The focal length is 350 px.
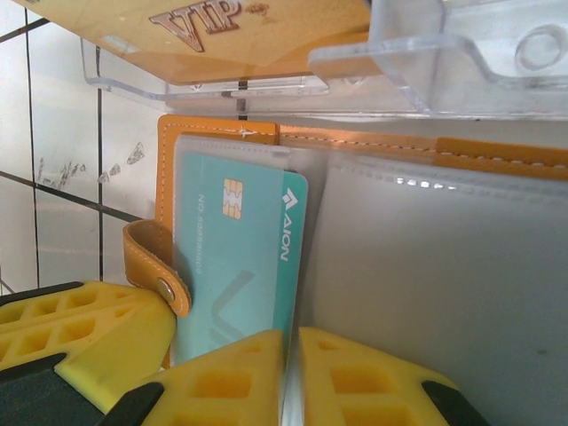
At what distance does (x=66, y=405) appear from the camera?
0.325 feet

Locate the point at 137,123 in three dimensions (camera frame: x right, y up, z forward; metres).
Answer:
(-0.063, 0.040, 0.150)

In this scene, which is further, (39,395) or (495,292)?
(39,395)

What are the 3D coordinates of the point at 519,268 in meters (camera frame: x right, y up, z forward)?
(0.040, -0.009, 0.059)

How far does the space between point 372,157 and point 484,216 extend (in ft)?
0.083

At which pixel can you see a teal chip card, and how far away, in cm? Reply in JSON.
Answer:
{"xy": [235, 258], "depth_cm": 10.3}

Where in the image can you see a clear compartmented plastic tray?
(461, 53)

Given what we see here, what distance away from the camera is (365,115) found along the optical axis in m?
0.084

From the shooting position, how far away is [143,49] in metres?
0.098

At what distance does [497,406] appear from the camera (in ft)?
0.209

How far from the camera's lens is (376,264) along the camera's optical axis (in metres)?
0.075

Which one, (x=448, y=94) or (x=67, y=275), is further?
(x=67, y=275)

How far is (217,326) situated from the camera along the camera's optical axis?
0.369ft

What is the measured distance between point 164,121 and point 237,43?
5.6cm

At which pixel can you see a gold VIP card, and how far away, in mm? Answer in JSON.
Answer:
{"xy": [213, 27], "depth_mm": 77}

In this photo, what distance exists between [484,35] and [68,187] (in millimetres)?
213

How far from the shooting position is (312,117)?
9.3cm

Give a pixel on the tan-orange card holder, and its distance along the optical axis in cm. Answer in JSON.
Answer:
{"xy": [165, 169], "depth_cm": 13.0}

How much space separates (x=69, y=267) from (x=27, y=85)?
12.6 centimetres

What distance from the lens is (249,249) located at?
99mm

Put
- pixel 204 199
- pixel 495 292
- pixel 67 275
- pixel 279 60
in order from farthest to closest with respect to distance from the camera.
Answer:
pixel 67 275 → pixel 204 199 → pixel 279 60 → pixel 495 292
